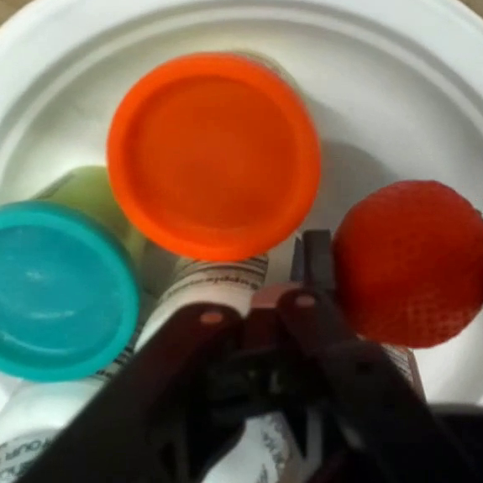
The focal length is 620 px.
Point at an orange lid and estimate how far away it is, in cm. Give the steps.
Pixel: (212, 141)
Endpoints: (107, 156), (319, 156)
Size in the image = 319 − 107 = 212 px
True size ≈ 4.9 cm
Distance = focal length × true size ÷ size in the image = 620 × 4.9 ÷ 212 = 14.3 cm
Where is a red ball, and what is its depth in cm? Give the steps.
Pixel: (414, 240)
Endpoints: (415, 181), (415, 347)
Size in the image = 347 − 181 = 166 px
True size ≈ 4.2 cm
Distance = focal length × true size ÷ size in the image = 620 × 4.2 ÷ 166 = 15.7 cm
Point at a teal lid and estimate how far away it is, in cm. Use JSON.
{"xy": [37, 280], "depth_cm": 15.9}
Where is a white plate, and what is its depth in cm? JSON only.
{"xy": [429, 102], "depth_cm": 18.5}
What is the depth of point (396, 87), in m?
0.186
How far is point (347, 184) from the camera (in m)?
0.203
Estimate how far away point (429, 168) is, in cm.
19.9
